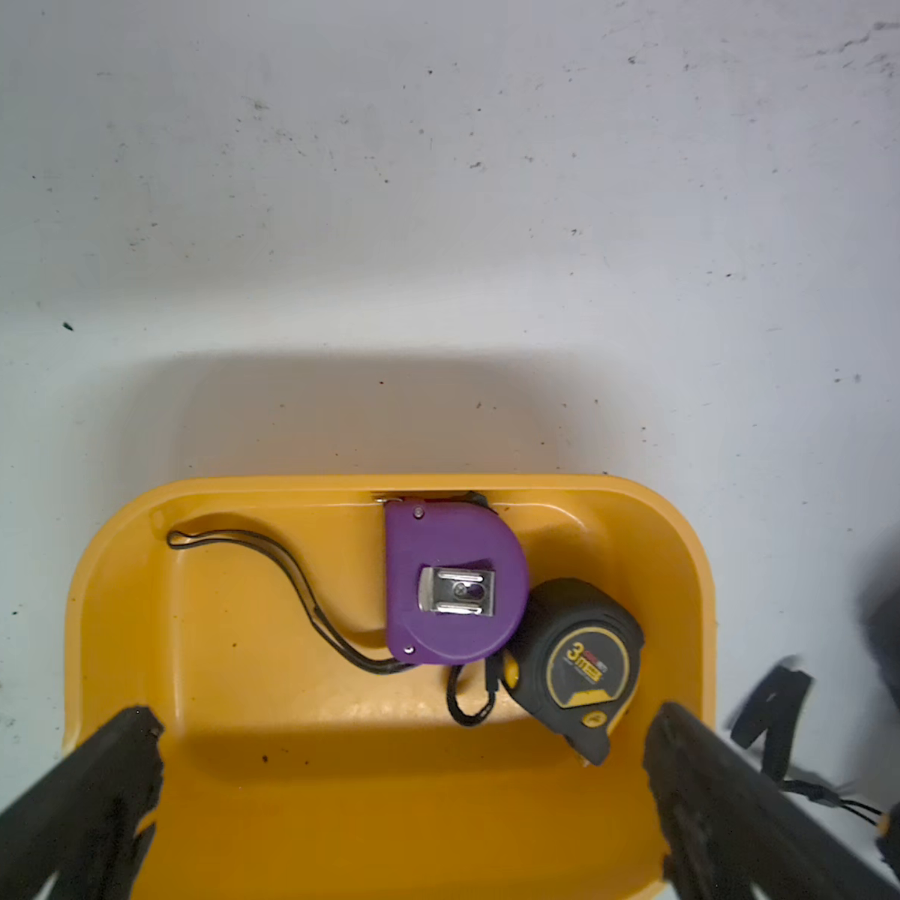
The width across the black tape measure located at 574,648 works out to six centimetres.
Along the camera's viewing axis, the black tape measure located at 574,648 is twenty-two centimetres out.
